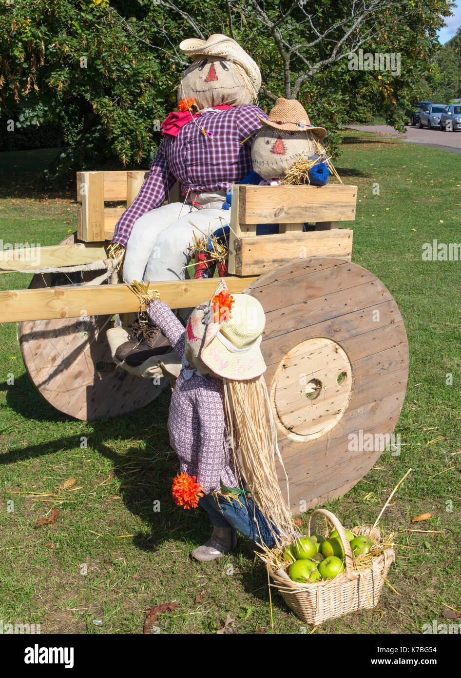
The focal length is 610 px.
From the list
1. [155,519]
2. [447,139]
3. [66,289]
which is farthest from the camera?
[447,139]

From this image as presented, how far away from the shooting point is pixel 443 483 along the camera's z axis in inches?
147

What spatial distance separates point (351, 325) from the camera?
321 centimetres

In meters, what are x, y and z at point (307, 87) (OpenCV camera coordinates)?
(1.42, -4.63, 11.21)

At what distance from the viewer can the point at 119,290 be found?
2797 millimetres

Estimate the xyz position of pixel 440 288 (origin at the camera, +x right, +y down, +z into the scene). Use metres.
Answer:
(2.66, -0.64, 7.72)

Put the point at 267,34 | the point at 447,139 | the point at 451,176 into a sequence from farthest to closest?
the point at 447,139 → the point at 451,176 → the point at 267,34

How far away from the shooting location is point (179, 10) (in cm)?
880

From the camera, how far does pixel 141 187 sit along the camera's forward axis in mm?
4031

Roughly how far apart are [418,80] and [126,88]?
923 centimetres

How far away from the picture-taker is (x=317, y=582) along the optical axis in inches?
101

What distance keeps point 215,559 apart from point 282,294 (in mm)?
1382

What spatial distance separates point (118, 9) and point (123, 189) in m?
9.94

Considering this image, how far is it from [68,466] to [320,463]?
1.71 m

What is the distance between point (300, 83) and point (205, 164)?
7.15 metres

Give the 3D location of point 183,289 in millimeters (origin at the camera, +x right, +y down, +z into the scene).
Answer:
(-225, -239, 2941)

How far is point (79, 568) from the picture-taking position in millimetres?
3066

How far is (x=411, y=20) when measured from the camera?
564 inches

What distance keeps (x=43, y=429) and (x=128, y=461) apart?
79cm

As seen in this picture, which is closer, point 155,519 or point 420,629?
point 420,629

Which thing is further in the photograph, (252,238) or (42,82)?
(42,82)

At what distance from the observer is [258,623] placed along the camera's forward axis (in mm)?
2691
